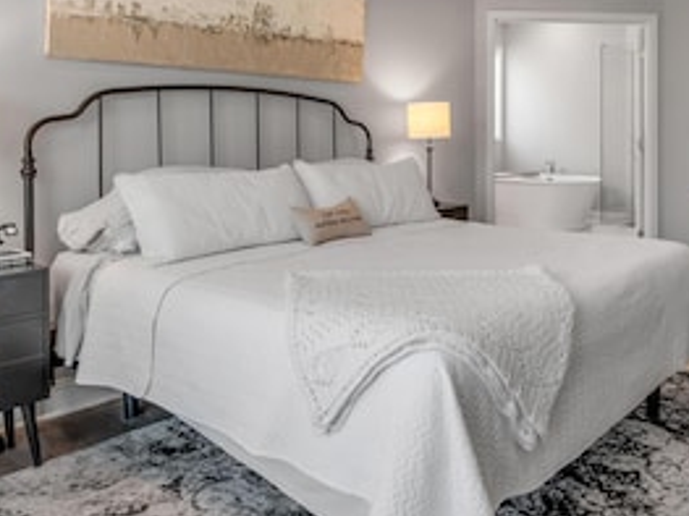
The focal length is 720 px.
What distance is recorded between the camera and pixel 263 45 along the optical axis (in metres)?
3.76

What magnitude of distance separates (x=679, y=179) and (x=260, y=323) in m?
4.28

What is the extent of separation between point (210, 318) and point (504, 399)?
967mm

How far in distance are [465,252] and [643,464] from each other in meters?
1.00

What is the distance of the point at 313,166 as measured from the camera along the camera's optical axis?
11.9ft

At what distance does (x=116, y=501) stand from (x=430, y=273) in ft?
4.05

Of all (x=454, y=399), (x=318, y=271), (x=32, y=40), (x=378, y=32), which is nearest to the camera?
(x=454, y=399)

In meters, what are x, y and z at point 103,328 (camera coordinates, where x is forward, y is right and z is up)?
(2.83, -0.86, -0.24)

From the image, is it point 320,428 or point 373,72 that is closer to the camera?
point 320,428

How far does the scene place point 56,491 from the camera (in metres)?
2.64

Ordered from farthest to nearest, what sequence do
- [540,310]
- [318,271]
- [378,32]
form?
1. [378,32]
2. [318,271]
3. [540,310]

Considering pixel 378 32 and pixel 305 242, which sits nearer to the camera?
pixel 305 242

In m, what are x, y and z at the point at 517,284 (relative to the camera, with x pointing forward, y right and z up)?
(2.23, 0.55, -0.08)

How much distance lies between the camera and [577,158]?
7.81m

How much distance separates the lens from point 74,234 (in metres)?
3.06

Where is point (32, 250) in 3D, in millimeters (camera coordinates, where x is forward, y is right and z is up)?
(3148, -1244, 57)

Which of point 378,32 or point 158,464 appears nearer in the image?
point 158,464

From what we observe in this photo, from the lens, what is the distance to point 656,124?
528cm

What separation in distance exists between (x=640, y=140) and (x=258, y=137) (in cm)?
333

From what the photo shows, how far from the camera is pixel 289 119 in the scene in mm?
4027

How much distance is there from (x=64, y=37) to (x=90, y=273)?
1.02 metres

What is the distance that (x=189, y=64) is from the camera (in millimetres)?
3498

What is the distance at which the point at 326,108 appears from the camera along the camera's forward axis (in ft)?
13.8
